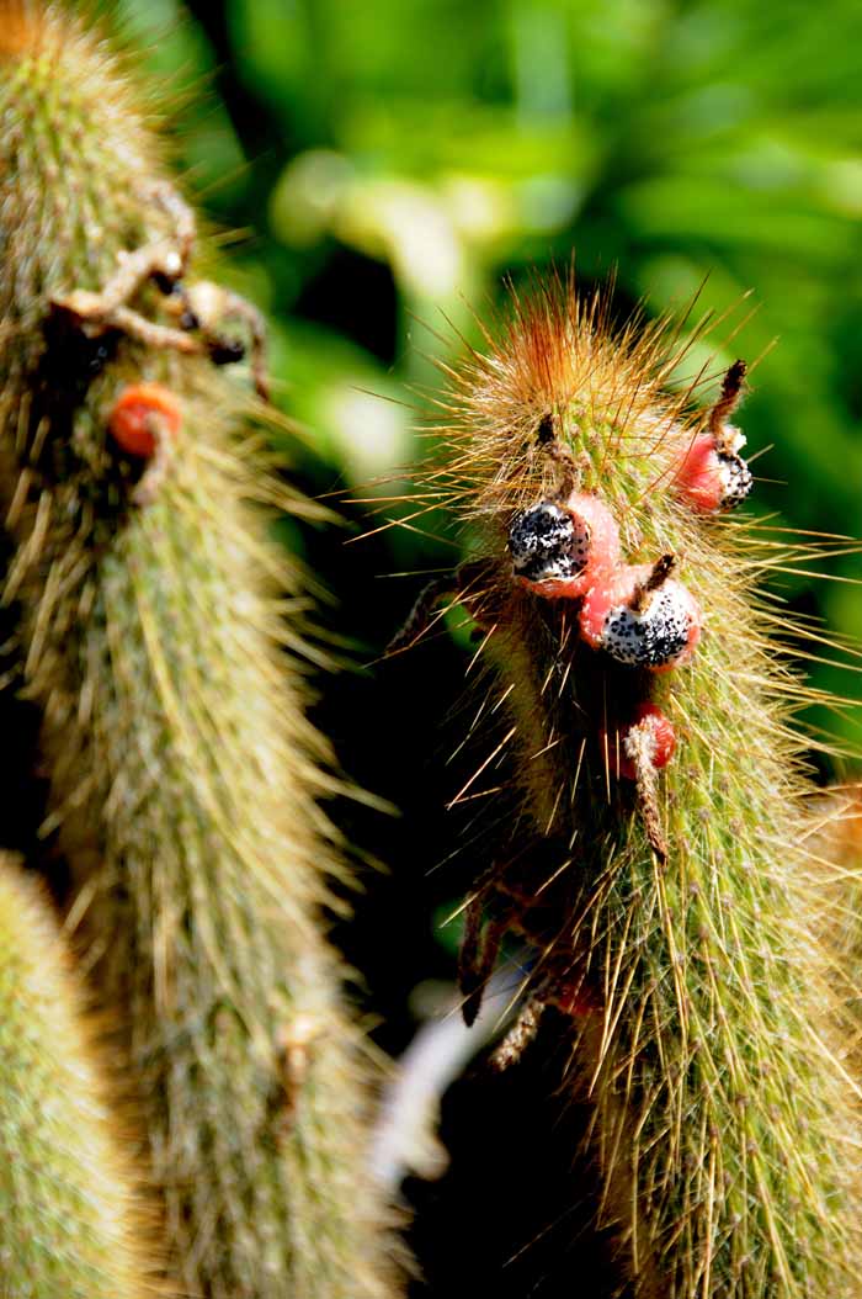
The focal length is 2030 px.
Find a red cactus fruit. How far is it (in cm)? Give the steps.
Position in the image: (643, 618)
Opposite edges: (583, 603), (700, 632)
Span in pixels = √((700 - 583)² + (632 - 603)²) = 121 px
Physical span ≈ 1.9 cm
Distance from the camera = focal length · physical span / span in pixels = 2030 · 1.9 / 121 = 31.9 cm
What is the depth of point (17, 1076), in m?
0.41
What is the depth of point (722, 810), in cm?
34.8
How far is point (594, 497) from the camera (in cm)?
32.7
